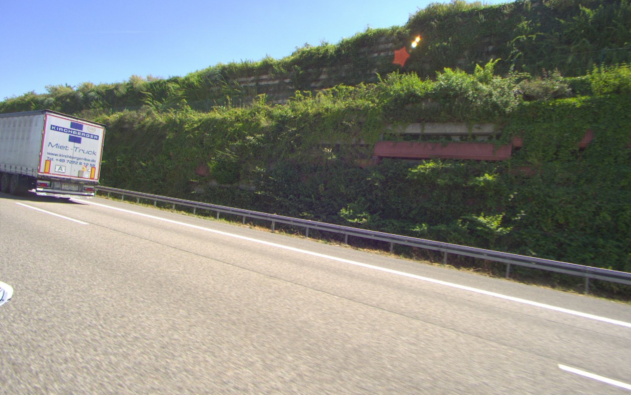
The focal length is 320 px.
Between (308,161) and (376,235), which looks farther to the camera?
(308,161)

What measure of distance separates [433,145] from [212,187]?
1442cm

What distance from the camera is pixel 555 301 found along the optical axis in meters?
7.71

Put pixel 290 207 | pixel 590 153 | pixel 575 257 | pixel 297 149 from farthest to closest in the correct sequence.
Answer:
pixel 297 149 > pixel 290 207 > pixel 590 153 > pixel 575 257

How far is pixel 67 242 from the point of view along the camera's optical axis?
7.08m

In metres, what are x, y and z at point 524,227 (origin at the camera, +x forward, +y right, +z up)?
(12.89, 8.27, -0.81)

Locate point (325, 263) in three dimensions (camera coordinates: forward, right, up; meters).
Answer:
(8.77, 0.24, -1.49)

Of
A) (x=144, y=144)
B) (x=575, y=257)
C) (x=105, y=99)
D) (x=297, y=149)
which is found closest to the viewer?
(x=575, y=257)

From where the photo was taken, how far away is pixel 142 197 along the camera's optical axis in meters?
21.3

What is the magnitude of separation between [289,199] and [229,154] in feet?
20.4

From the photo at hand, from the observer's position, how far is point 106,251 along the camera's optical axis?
21.8 feet

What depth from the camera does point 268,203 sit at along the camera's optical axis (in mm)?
19141

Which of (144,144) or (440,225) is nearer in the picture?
(440,225)

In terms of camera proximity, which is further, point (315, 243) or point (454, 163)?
point (454, 163)

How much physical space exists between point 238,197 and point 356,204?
322 inches

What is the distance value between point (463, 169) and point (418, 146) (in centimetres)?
260

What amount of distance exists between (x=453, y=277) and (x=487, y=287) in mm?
1000

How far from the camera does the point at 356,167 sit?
1748 cm

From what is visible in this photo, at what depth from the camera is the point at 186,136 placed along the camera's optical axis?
83.1ft

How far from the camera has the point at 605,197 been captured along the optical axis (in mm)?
11763

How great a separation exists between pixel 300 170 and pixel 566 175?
12.6m

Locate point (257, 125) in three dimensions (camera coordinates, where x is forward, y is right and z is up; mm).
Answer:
(21661, -3987, 5161)

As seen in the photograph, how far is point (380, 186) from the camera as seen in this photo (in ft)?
50.2
